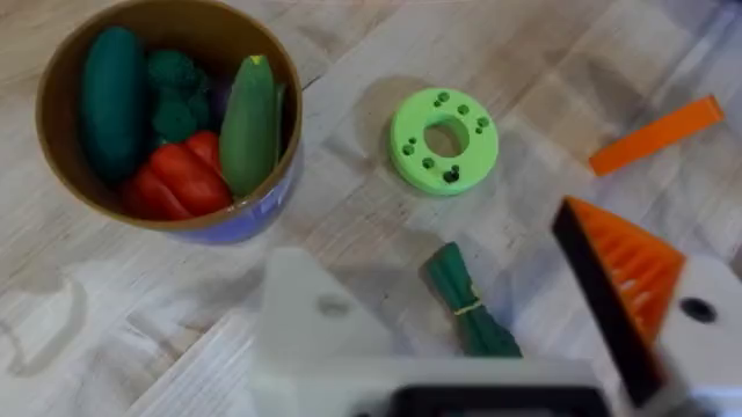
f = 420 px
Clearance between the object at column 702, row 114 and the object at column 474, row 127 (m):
0.095 metres
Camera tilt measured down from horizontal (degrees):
68 degrees
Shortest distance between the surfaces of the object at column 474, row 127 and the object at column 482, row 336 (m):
0.042 metres
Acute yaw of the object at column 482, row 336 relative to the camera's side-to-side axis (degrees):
60 degrees
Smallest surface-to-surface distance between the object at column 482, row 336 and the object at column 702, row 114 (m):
0.164 metres
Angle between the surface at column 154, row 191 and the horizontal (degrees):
28 degrees
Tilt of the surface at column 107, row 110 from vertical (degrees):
61 degrees
